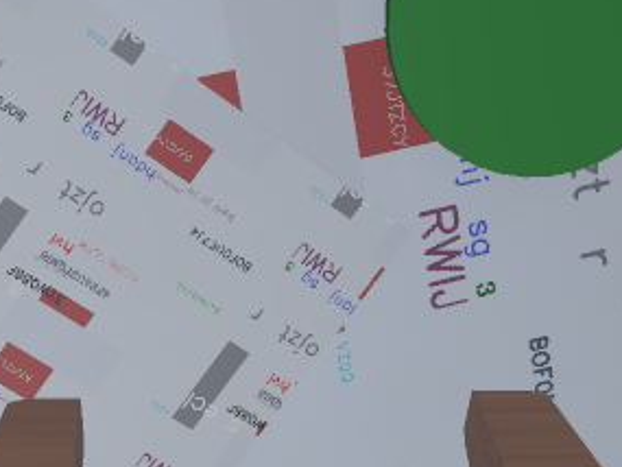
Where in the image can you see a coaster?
(544, 7)

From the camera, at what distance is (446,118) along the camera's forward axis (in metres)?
0.37

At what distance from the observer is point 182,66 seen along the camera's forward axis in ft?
1.14

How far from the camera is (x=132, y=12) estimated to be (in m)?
0.34

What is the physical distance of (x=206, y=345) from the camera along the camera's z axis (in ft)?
1.24
